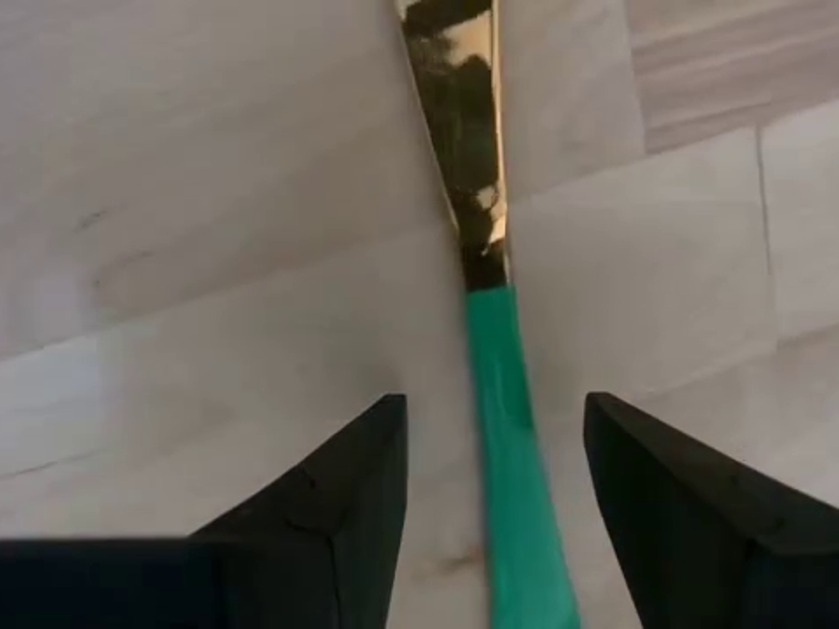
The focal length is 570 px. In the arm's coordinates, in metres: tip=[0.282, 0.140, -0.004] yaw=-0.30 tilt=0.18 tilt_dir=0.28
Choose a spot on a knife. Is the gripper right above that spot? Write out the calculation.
Knife: pixel (479, 262)
Spot straight below the gripper: (492, 414)
Offset right in the picture: about -0.004 m
Offset up in the picture: about 0.029 m
Picture right, in the arm's axes = (cos(yaw), sin(yaw)) = (cos(-0.30), sin(-0.30)) = (0.955, -0.296)
Picture up, in the arm's axes = (-sin(yaw), cos(yaw)) = (0.296, 0.955)
Move = offset right * picture right + offset up * picture up = -0.004 * (0.955, -0.296) + 0.029 * (0.296, 0.955) = (0.005, 0.029) m
Goal = tip + move = (0.282, 0.140) + (0.005, 0.029) = (0.287, 0.169) m
Length of the move = sqrt(0.005^2 + 0.029^2) = 0.029 m
Lined up (within 0.02 m)? 0.029 >= 0.02, so no
